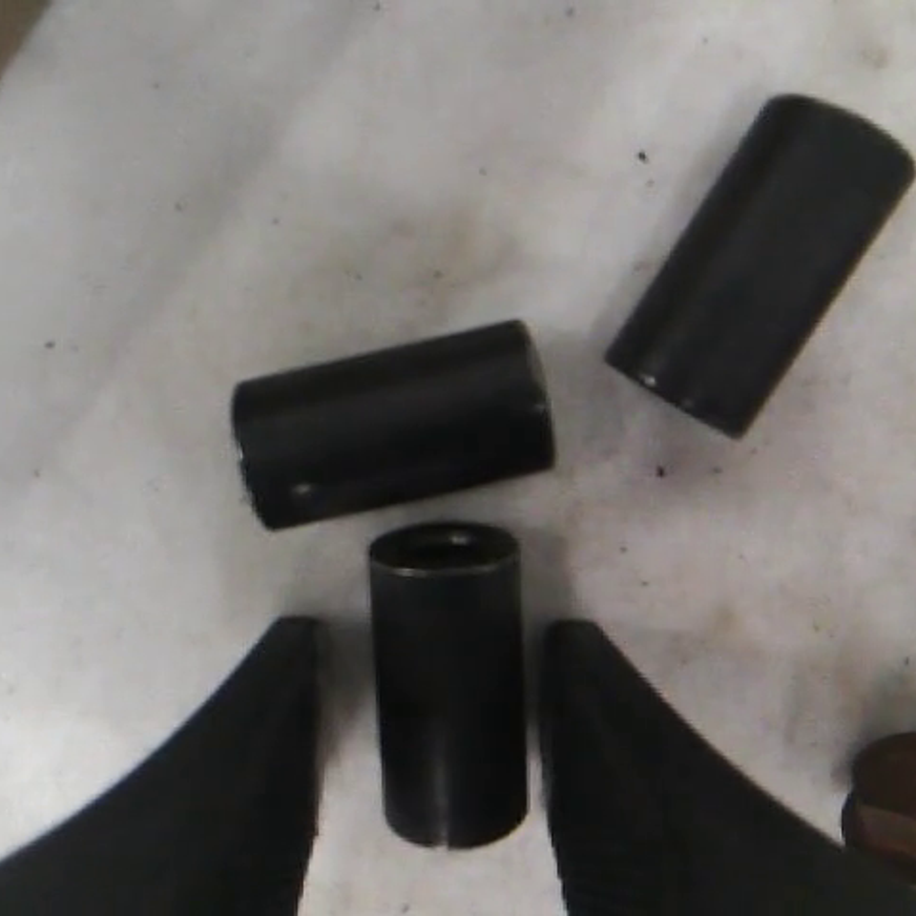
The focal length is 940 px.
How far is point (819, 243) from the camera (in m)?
0.10
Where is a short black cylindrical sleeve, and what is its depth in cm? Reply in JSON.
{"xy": [449, 710], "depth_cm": 10.7}
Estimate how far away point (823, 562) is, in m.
0.12
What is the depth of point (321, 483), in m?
0.11
